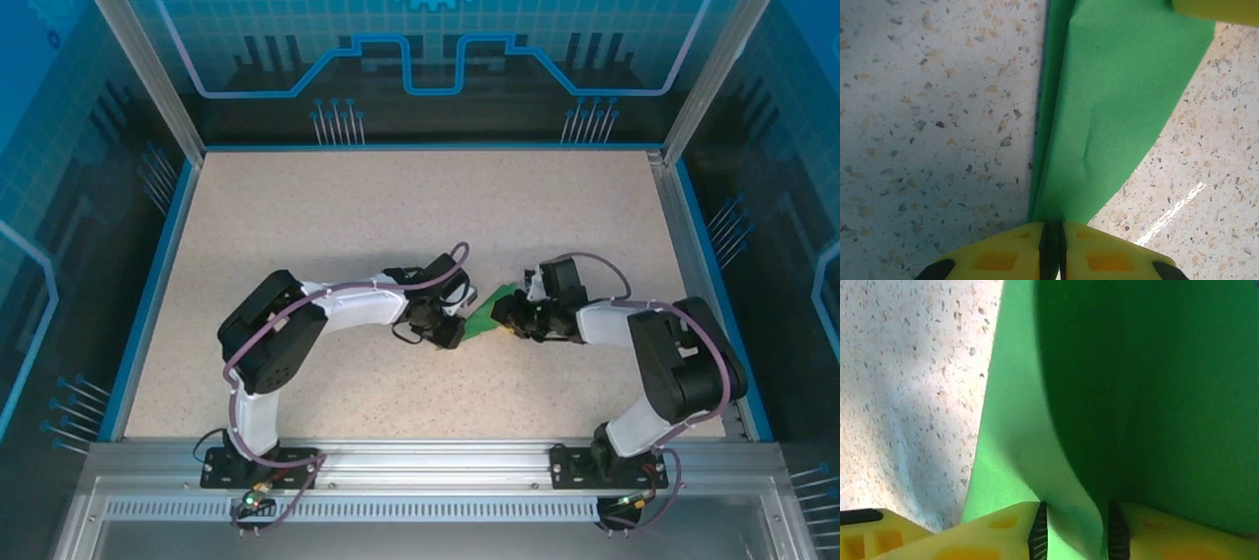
What lateral offset separates the paper located at x=1154, y=377 from the gripper's fingertips, in cm? Digits only. Count left as positive.
-1.4
